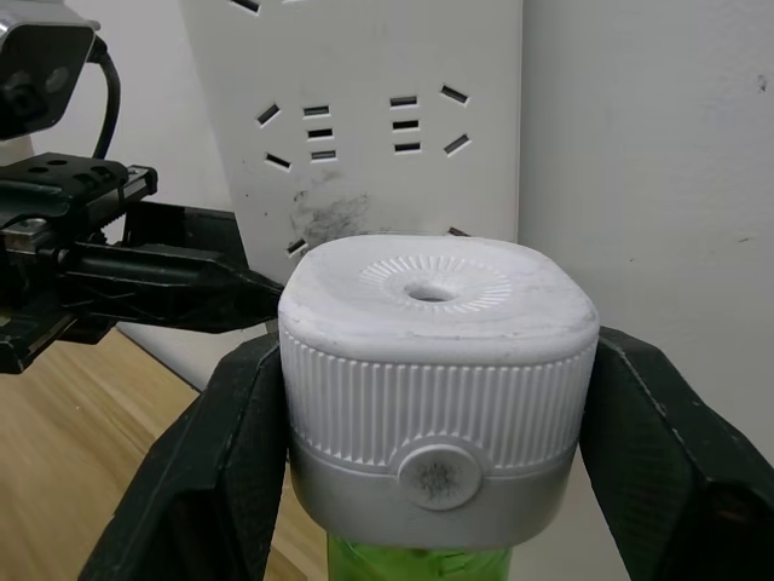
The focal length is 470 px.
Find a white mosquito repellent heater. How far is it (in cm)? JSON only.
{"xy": [434, 328], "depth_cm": 7.0}
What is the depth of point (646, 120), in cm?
13.6
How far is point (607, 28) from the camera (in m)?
0.130
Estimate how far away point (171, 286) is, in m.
0.143
